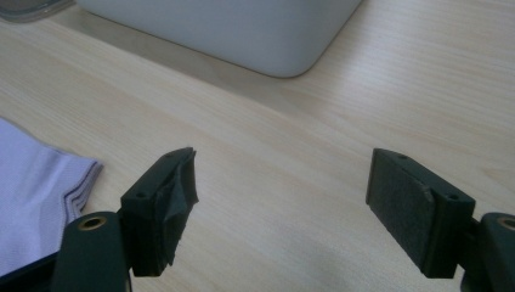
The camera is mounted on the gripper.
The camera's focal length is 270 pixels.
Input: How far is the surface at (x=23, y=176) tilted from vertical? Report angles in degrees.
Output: About 88 degrees.
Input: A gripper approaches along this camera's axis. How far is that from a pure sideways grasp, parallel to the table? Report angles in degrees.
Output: About 56 degrees.
